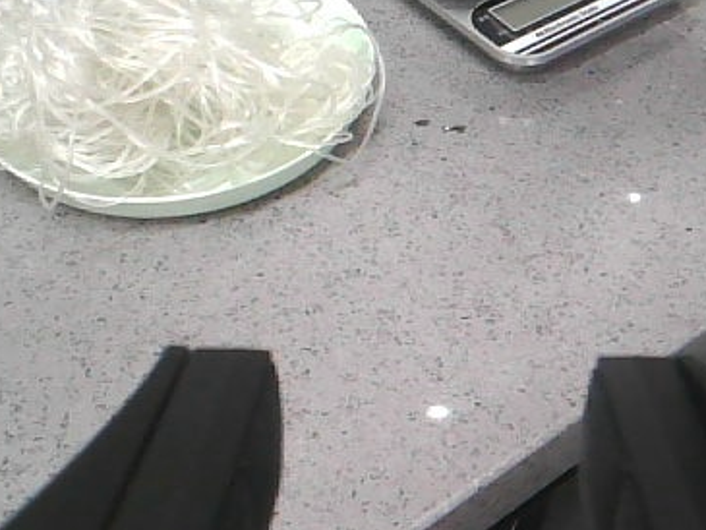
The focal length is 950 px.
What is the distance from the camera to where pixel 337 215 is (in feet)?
1.334

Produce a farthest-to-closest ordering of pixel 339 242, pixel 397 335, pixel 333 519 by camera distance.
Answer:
pixel 339 242 → pixel 397 335 → pixel 333 519

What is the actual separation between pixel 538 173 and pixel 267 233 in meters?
0.122

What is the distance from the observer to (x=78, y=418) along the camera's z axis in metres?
0.349

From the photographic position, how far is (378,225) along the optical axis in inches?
15.83

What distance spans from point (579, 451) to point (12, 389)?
206 mm

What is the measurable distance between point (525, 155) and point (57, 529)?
0.363m

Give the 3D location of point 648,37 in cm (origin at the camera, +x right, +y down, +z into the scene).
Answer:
(15.5, -11.9, 48.0)

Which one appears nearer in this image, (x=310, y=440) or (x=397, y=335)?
(x=310, y=440)

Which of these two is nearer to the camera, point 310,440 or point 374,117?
point 310,440

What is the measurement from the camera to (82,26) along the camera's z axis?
37.0 cm

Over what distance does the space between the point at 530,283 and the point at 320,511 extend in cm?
12.3

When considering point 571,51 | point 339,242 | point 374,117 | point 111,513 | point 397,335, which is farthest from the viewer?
point 571,51

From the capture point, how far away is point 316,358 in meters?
0.359

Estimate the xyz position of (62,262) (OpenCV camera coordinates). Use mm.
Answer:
(-116, -2, 397)

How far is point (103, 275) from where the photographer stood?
39.2 cm

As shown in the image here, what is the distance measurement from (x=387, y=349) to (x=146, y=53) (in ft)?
0.482

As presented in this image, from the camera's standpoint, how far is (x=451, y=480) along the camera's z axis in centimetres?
32.5

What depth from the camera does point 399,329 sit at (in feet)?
1.200

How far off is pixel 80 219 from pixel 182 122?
0.066 m

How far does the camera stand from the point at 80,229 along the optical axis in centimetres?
40.9

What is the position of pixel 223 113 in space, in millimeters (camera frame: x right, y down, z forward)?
(-51, -60, 379)

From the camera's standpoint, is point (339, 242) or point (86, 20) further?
point (339, 242)
